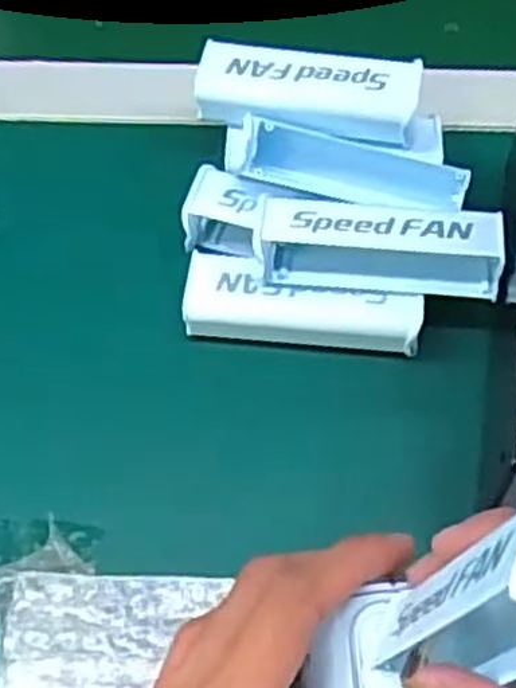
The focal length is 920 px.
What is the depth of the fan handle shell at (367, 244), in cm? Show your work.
Opposite edges: (258, 240), (506, 258)
Real span: about 10.4 cm
Apparent span = sqrt((506 - 258)^2 + (258 - 240)^2) = 249 px
Depth = focal length * real span / apparent span = 920 * 10.4 / 249 = 38.4 cm
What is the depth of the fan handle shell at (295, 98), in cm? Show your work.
Opposite edges: (193, 82), (418, 104)
Real span: about 10.3 cm
Apparent span = sqrt((418 - 193)^2 + (104 - 82)^2) = 226 px
Depth = focal length * real span / apparent span = 920 * 10.3 / 226 = 41.9 cm
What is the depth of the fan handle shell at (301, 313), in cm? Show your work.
Opposite edges: (183, 292), (422, 325)
Real span: about 10.4 cm
Apparent span = sqrt((422 - 183)^2 + (325 - 292)^2) = 241 px
Depth = focal length * real span / apparent span = 920 * 10.4 / 241 = 39.7 cm
